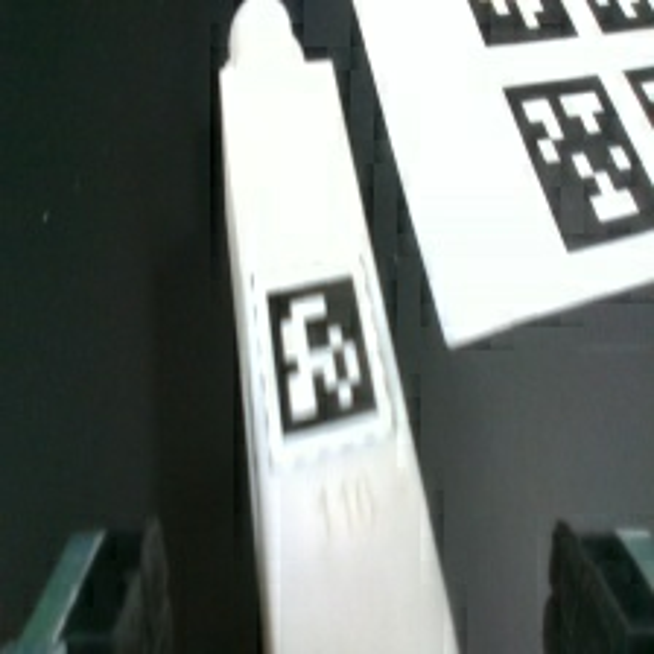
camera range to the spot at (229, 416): 12.3 centimeters
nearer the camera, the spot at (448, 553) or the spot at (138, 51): The spot at (448, 553)
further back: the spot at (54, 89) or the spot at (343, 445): The spot at (54, 89)
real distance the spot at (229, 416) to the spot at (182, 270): 3.2 centimeters
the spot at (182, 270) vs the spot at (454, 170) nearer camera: The spot at (182, 270)
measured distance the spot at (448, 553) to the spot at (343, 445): 4.6 centimeters
